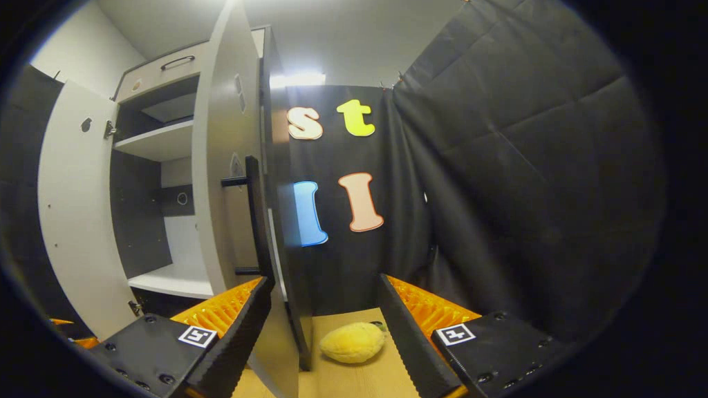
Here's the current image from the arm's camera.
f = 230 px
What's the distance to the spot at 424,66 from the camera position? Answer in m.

Close to 0.883 meters.

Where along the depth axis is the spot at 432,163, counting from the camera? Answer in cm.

Estimated at 101.9 centimeters.

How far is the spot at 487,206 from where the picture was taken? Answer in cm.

74.7 centimeters or so.

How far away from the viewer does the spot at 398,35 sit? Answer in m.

I'd estimate 1.759 meters.

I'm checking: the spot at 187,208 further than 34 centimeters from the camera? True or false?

True

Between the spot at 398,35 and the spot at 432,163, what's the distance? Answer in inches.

I'd say 76.8 inches.

